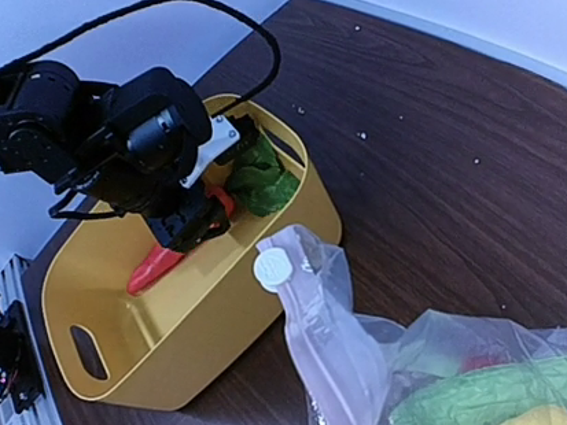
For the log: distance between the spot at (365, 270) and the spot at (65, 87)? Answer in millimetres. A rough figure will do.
307
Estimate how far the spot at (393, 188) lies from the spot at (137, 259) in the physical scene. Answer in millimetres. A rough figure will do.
314
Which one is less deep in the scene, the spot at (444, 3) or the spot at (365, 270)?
spot at (365, 270)
